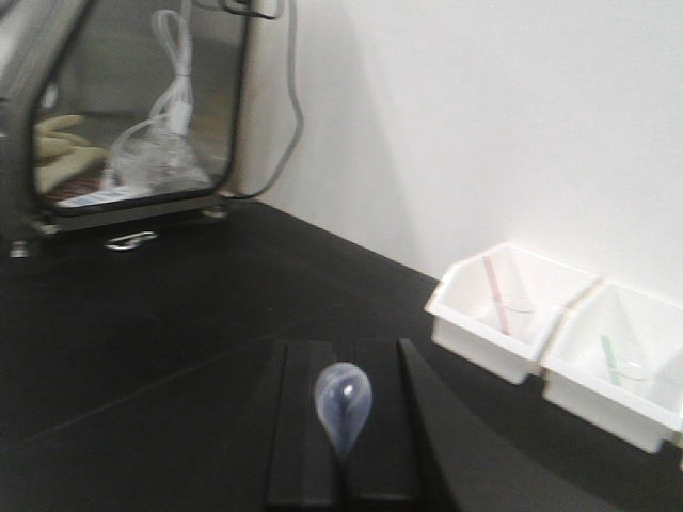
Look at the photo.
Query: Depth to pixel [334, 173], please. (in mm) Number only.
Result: 1086
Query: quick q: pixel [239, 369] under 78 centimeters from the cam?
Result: Yes
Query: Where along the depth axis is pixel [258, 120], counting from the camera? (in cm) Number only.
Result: 117.8
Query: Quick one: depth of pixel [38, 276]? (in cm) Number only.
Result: 74.0
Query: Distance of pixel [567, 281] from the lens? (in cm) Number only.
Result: 81.5
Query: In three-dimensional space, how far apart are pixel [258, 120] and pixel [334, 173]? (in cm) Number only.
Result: 23.4
